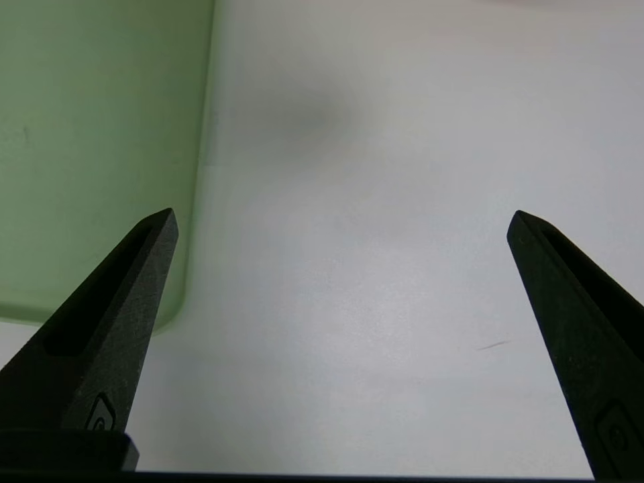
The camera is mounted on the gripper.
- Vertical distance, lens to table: 27.0 centimetres.
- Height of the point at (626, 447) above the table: 20.6 centimetres.
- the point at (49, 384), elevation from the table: 20.9 centimetres.
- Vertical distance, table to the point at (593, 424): 19.8 centimetres.
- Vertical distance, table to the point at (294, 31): 0.0 centimetres.
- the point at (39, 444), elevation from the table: 22.1 centimetres.
